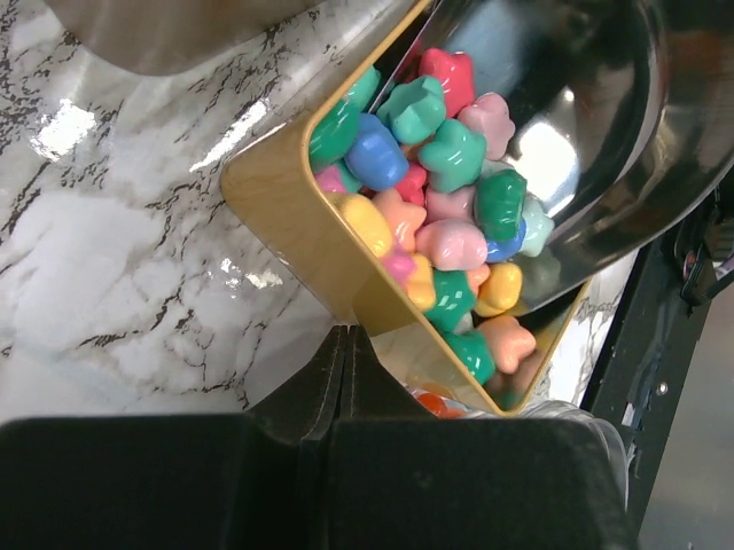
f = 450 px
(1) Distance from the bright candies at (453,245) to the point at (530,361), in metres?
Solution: Roughly 0.058 metres in a straight line.
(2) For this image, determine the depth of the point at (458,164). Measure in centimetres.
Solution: It's roughly 14.4 centimetres from the lens.
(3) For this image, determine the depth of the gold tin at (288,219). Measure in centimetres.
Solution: About 11.8 centimetres.
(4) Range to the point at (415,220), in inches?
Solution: Estimated at 5.8 inches.
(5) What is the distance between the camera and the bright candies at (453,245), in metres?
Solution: It's roughly 0.145 metres from the lens.
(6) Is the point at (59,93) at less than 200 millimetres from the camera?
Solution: yes
